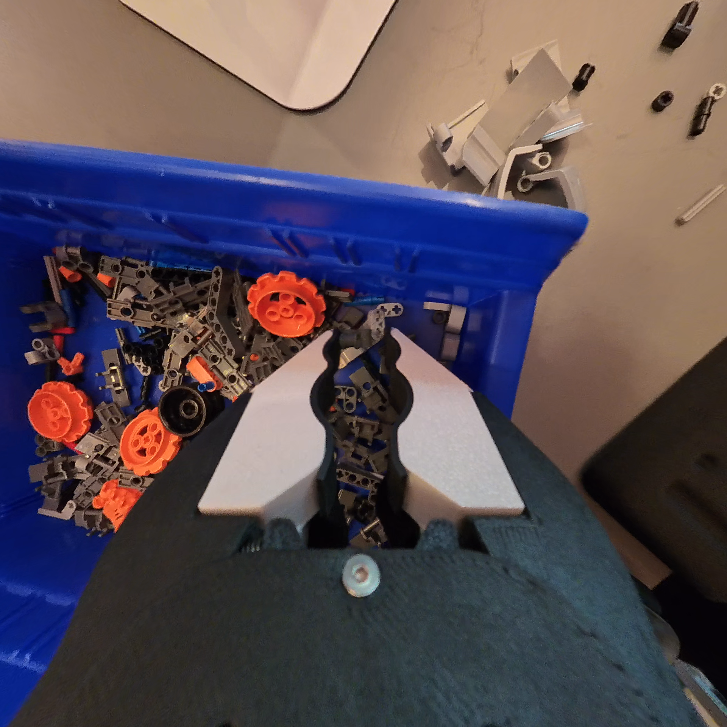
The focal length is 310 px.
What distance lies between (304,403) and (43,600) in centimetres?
20.4

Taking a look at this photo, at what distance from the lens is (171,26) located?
0.176m

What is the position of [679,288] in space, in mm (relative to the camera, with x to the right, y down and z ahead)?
(171, -41, 165)

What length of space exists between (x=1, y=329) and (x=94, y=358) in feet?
0.146

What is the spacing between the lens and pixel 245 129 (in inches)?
7.14

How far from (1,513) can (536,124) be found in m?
0.378

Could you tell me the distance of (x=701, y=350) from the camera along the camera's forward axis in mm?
167

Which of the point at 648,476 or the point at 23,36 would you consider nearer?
the point at 648,476

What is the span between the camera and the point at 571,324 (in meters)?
0.173

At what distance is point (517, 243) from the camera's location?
89mm

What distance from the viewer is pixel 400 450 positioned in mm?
75

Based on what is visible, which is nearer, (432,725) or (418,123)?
(432,725)

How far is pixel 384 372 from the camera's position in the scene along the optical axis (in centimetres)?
18.0

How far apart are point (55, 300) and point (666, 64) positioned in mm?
367

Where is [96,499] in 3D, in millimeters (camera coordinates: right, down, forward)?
(-162, 82, 185)

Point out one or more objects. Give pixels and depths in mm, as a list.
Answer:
- orange wheel [286, 304]: 155 mm
- blue bin [275, 204]: 92 mm

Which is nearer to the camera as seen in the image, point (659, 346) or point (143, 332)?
point (659, 346)

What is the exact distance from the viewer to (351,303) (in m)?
0.173
